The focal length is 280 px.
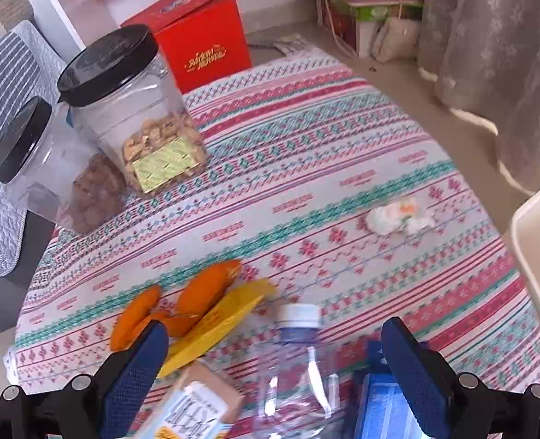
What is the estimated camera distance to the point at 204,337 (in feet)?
0.57

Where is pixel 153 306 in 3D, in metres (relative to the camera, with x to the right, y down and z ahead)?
(-0.110, 0.079, 0.242)

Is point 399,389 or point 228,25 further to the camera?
point 228,25

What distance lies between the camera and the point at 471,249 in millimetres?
220

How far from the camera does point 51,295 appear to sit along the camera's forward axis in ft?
0.91

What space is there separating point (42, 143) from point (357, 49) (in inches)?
35.22

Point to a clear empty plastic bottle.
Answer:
[297,421]

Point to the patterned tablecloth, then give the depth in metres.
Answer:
(303, 162), 0.287 metres

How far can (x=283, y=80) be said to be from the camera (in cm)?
35.8

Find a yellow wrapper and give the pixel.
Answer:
(225, 324)

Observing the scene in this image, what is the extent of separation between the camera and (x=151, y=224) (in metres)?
0.28

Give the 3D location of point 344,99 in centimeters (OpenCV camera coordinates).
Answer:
(9.1, -15.2, 32.6)

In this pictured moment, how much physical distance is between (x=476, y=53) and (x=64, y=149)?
76.6cm

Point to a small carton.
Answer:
(183,425)

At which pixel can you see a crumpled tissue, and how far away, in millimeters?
(400, 217), 219 millimeters

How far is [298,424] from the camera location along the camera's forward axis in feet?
0.52

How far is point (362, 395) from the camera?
0.16 m

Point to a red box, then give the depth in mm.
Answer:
[197, 37], 592 mm

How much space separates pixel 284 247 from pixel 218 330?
4.07 inches

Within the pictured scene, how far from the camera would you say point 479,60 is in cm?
44.3

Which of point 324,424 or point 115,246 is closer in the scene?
point 324,424

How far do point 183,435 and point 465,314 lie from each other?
256mm

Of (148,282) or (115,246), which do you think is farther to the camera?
(115,246)
